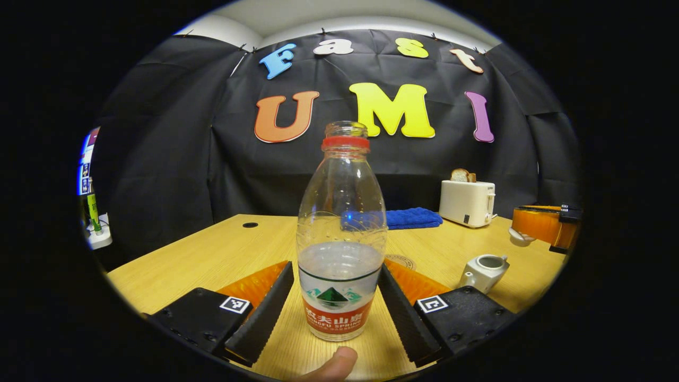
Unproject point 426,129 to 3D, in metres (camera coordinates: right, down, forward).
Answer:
(0.348, -0.284, 0.555)

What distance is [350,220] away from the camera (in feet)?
0.30

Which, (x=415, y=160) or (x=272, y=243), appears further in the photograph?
(x=415, y=160)

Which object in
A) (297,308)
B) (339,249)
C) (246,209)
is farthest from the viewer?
(246,209)

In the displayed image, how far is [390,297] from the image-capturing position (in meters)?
0.10

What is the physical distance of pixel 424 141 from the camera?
1.846 ft

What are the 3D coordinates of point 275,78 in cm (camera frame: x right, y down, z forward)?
(-31.7, -64.4, 60.4)

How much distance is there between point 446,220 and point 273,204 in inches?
25.69

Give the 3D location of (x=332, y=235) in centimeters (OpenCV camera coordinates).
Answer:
(-0.4, 2.7, 9.0)

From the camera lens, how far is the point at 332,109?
0.59 metres

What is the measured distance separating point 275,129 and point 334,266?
659mm

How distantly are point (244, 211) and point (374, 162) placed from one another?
583 millimetres

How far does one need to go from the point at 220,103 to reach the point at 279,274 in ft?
2.93

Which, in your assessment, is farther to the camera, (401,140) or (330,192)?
(401,140)

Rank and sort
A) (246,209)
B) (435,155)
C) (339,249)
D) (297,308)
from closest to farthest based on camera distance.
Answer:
(339,249)
(297,308)
(435,155)
(246,209)

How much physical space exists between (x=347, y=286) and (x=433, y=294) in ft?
0.19

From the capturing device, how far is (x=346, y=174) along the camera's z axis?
9.5 cm

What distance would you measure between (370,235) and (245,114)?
782 mm

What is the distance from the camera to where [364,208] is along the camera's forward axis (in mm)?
93

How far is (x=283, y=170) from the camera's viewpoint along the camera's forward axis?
1.951 feet

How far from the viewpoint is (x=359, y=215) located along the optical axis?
9.2 centimetres

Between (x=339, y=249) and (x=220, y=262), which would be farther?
(x=220, y=262)

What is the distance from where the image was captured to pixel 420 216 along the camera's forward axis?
0.50 meters
